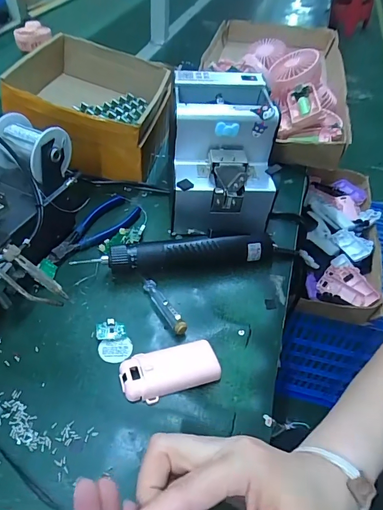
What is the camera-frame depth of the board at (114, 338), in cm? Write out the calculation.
Edges: (112, 318), (112, 363)
True size across the line of sight ≈ 4.7 cm
Size in pixels = 363 - 318 = 45 px
Focal length ≈ 370 px
Depth = focal length × true size / size in pixels = 370 × 4.7 / 45 = 38.6 cm
